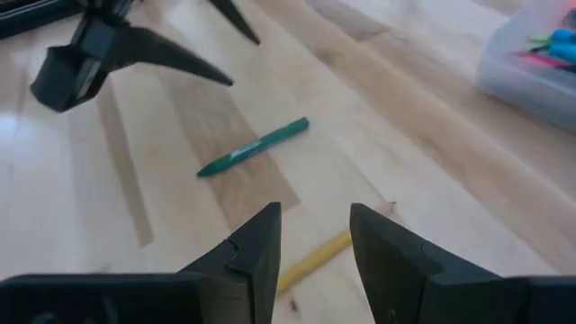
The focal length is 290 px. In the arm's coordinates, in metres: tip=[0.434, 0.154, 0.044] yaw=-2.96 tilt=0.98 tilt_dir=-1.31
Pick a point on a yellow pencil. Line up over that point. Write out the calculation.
Yellow pencil: at (312, 261)
Spot straight below the gripper: (321, 263)
Error right in the image ≈ -0.005 m
Error up in the image ≈ 0.001 m
Image right, in the arm's axes = (cos(yaw), sin(yaw)) = (cos(-2.96), sin(-2.96)) = (-0.984, -0.181)
Image up, in the arm's axes = (-sin(yaw), cos(yaw)) = (0.181, -0.984)
Move = error right * image right + error up * image up = -0.005 * (-0.984, -0.181) + 0.001 * (0.181, -0.984) = (0.005, 0.000) m
Goal = tip + move = (0.434, 0.154) + (0.005, 0.000) = (0.439, 0.154) m
Distance to move = sqrt(0.005^2 + 0.000^2) = 0.005 m
Lined up already (within 0.02 m)? 0.005 < 0.02, so yes
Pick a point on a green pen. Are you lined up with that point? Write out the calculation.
Green pen: at (254, 147)
Spot straight below the gripper: (321, 263)
Error right in the image ≈ -0.043 m
Error up in the image ≈ 0.082 m
Image right, in the arm's axes = (cos(yaw), sin(yaw)) = (cos(-2.96), sin(-2.96)) = (-0.984, -0.181)
Image up, in the arm's axes = (-sin(yaw), cos(yaw)) = (0.181, -0.984)
Move = error right * image right + error up * image up = -0.043 * (-0.984, -0.181) + 0.082 * (0.181, -0.984) = (0.057, -0.073) m
Goal = tip + move = (0.434, 0.154) + (0.057, -0.073) = (0.491, 0.081) m
Distance to move = sqrt(0.057^2 + (-0.073)^2) = 0.093 m
Lined up (within 0.02 m)? 0.093 >= 0.02, so no
